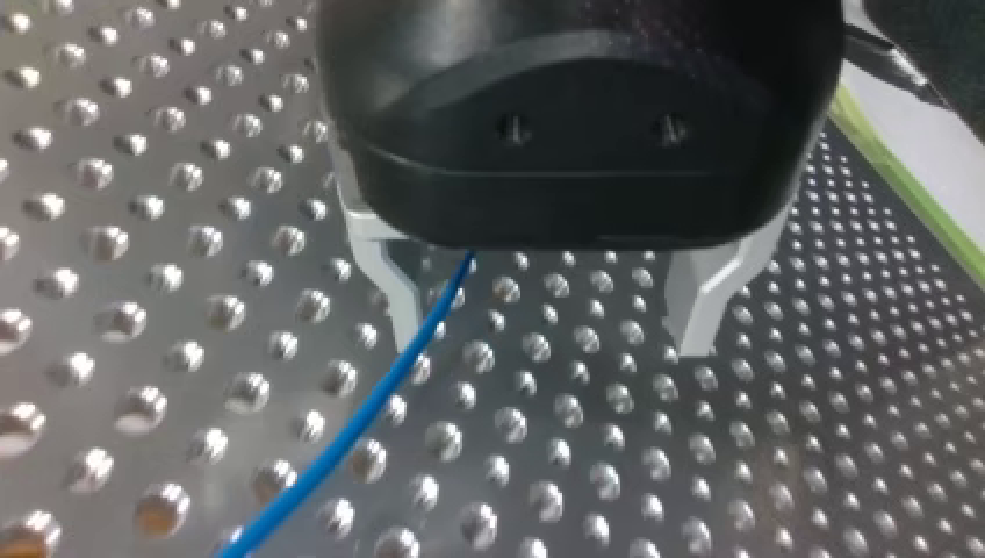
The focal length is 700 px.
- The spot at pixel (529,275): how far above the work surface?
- 0 millimetres
